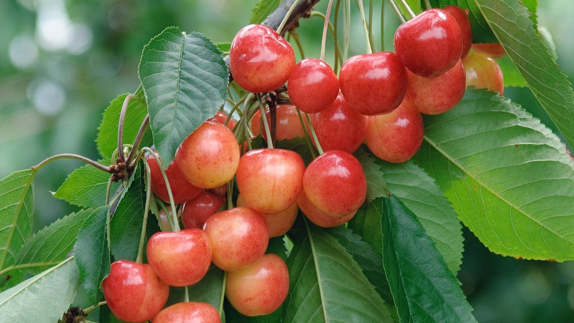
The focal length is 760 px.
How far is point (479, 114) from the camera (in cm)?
28.5
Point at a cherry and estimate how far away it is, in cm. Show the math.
Pixel: (270, 179)
Endpoints: (239, 190), (304, 167)
Apparent span = sqrt((304 - 239)^2 + (190 - 167)^2) = 69 px
Real span ≈ 2.3 cm
Distance from the camera = focal length * real span / apparent span = 760 * 2.3 / 69 = 25.3 cm
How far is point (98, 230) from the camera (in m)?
0.27
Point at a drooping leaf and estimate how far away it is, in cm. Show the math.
Pixel: (181, 85)
Endpoints: (166, 166), (189, 34)
Apparent span = sqrt((189 - 166)^2 + (166 - 34)^2) = 134 px
Real span ≈ 4.5 cm
Distance from the camera = focal length * real span / apparent span = 760 * 4.5 / 134 = 25.5 cm
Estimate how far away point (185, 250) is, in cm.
24.5
